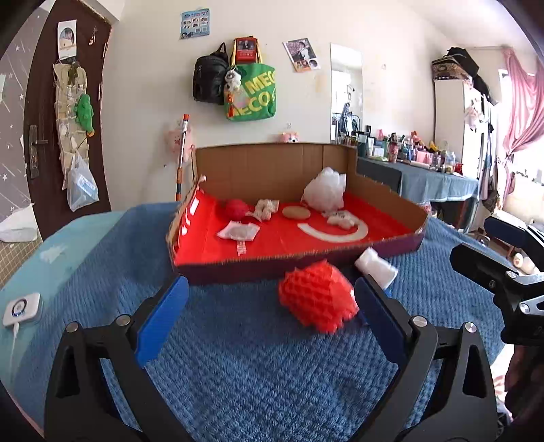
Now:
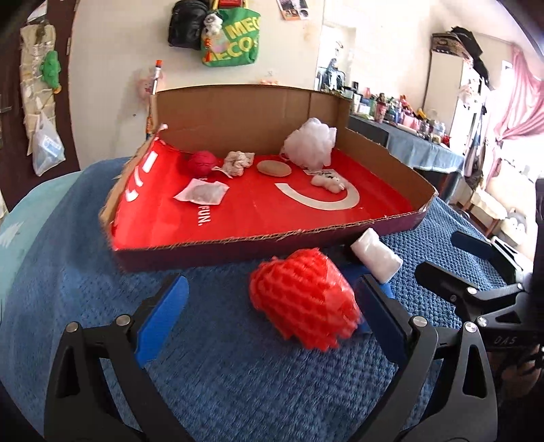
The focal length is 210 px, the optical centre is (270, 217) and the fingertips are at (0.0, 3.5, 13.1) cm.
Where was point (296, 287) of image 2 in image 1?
[310, 284]
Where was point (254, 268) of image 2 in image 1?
[281, 280]
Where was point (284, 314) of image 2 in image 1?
[302, 304]
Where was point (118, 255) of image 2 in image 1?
[178, 270]
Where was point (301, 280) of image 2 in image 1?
[314, 279]
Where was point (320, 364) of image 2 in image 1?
[332, 346]
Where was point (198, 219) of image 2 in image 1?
[237, 251]
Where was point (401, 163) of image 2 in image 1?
[400, 197]
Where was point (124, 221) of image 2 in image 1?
[181, 247]
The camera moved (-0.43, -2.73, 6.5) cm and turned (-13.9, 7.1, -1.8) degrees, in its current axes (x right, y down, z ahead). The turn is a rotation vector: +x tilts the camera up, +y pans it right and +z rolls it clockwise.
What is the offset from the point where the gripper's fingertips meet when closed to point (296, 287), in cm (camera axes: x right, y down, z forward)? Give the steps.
Same point in image 1: (310, 284)
Lens distortion: small
Without the rotation = (310, 284) rotated by (13.9, -7.1, 1.8) degrees = (281, 231)
Disparity in y = 231 - 287 = -56 px
Pixels from centre = 231 - 217 = 14 px
Depth = (focal length * move down - pixels from centre * move ahead) / disparity = (210 * (-2.73) - 14 * 6.5) / (-56) = (-573.3 - 91) / (-56) = -664.3 / (-56) = 11.9 cm
Right of the camera ≈ 1.6 cm
Down from the camera ≈ 4.2 cm
From the fingertips = (right, down, depth) - fingertips = (1.6, 4.2, 11.9) - (0.0, 3.5, 13.1) = (1.6, 0.7, -1.2) cm
Between the fingers? yes
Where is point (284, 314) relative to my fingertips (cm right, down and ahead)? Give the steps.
Same point in image 1: (302, 304)
Lens distortion: small
Without the rotation = (302, 304) rotated by (13.9, -7.1, 1.8) degrees = (273, 249)
Disparity in y = 249 - 314 = -65 px
Pixels from centre = 249 - 217 = 32 px
Depth = (focal length * move down - pixels from centre * move ahead) / disparity = (210 * (-2.73) - 32 * 6.5) / (-65) = (-573.3 - 208) / (-65) = -781.3 / (-65) = 12.0 cm
Right of the camera ≈ 0.9 cm
Down from the camera ≈ 6.0 cm
From the fingertips = (right, down, depth) - fingertips = (0.9, 6.0, 12.0) - (0.0, 3.5, 13.1) = (0.9, 2.5, -1.1) cm
Between the fingers? no
